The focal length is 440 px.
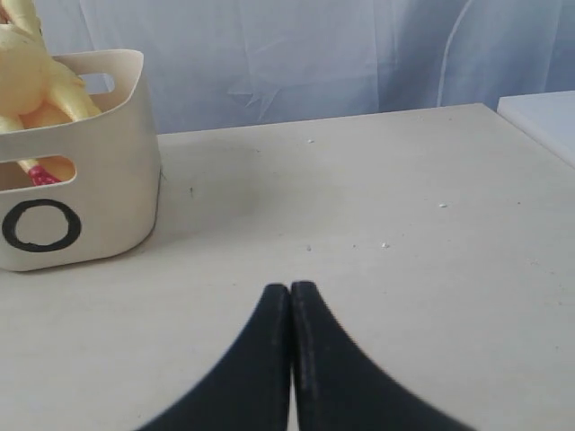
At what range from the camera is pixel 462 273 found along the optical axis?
38.2 centimetres

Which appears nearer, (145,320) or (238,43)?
(145,320)

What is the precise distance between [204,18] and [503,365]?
2.094 feet

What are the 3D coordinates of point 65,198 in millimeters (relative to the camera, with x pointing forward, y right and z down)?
(380, -188, 1)

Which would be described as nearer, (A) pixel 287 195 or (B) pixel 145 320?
(B) pixel 145 320

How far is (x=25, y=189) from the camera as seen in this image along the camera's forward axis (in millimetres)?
368

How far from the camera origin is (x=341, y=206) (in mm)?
480

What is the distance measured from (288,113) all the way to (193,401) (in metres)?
0.76

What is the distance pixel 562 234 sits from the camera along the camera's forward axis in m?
0.41

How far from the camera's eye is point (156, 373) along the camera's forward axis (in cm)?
32.0

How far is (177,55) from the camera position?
29.35 inches

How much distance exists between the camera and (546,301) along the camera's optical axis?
350 mm

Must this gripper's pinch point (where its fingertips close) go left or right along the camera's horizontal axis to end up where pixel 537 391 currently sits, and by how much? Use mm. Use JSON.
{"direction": "right", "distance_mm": 161}

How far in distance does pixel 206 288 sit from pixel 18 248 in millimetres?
173

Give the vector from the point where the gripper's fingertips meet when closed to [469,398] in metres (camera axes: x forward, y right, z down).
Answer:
(0.168, 0.116, 0.096)

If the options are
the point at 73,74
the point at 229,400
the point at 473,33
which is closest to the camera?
the point at 229,400

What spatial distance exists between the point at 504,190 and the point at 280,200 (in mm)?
242

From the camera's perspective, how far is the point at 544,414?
0.903ft

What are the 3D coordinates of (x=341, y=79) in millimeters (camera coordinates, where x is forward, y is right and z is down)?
(777, 97, -207)

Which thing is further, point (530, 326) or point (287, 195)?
point (287, 195)

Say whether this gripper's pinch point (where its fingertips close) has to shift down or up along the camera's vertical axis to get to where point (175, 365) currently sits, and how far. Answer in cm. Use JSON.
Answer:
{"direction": "down", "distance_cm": 8.9}

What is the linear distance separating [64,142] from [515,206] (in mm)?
424

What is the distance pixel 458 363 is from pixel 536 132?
385 millimetres

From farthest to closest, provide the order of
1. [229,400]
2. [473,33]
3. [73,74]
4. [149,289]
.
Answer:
[473,33]
[73,74]
[149,289]
[229,400]

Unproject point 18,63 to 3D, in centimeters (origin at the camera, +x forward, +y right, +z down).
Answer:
(40.6, -24.3, -12.2)

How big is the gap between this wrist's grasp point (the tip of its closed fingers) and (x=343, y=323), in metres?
0.24

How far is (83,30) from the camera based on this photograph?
719 mm
